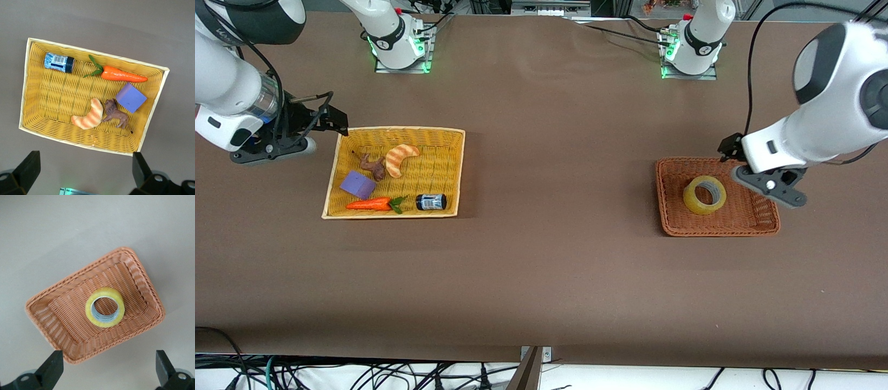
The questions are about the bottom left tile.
Q1. How far is the basket at pixel (x=155, y=297) from me, looking through this camera (inches)? No need to be exact.
A1. 17 in

Q2. What's the lateral misalignment of the basket at pixel (x=155, y=297) relative to the jaws (inches)? No need to be exact.
A2. 4 in right

Q3. What's the approach-axis offset to the tape at pixel (x=105, y=307) from the fingertips (inches)? No need to be exact.
A3. 13 in

Q4. Gripper pointing at the tape at pixel (x=105, y=307) with under 1 in of offset from its axis? True or false?
A4. False

